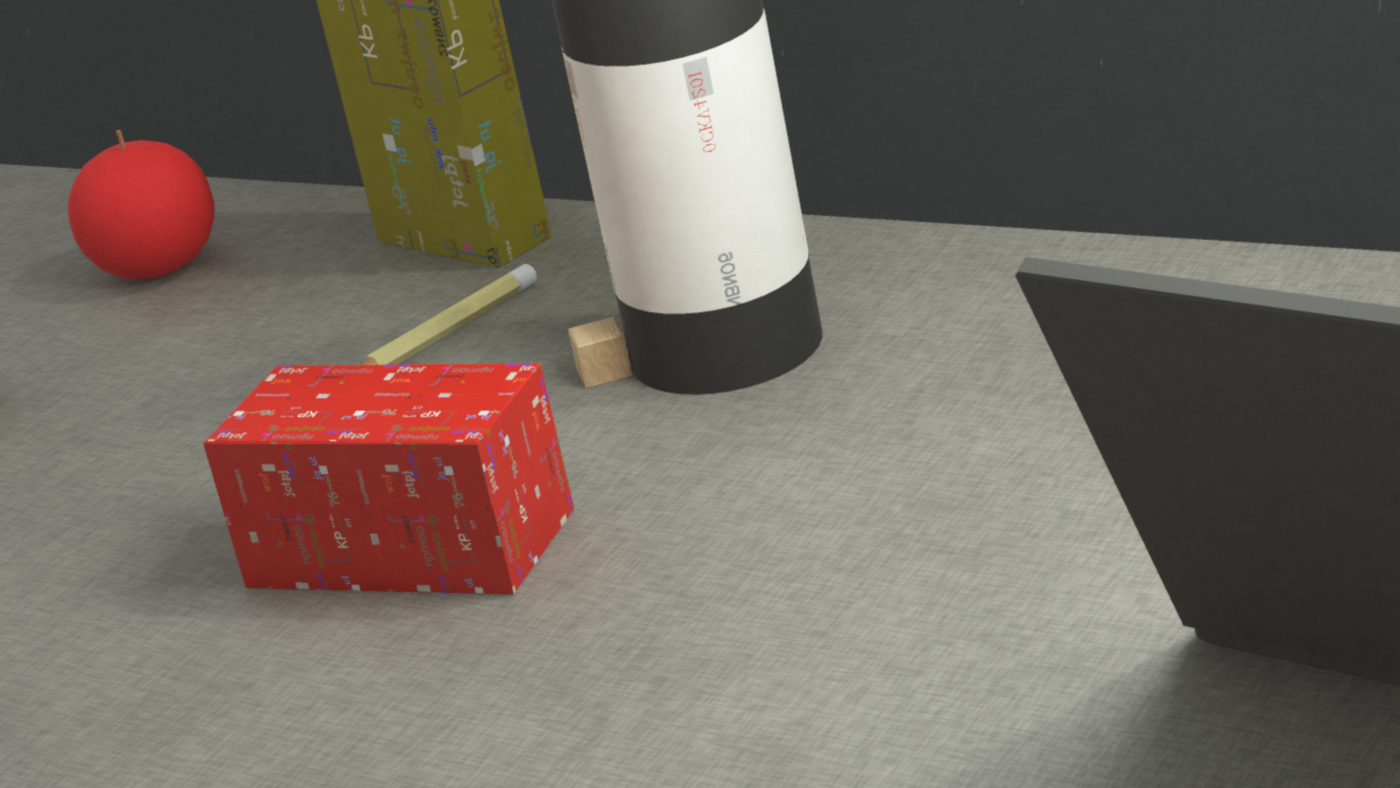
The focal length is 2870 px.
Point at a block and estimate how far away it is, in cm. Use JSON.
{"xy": [600, 352], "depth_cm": 127.7}
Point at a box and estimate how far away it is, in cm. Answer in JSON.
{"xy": [392, 477], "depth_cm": 112.1}
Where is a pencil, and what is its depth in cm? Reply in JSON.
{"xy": [453, 317], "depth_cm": 136.1}
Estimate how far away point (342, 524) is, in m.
1.141
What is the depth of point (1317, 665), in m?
0.980
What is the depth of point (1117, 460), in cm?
94.3
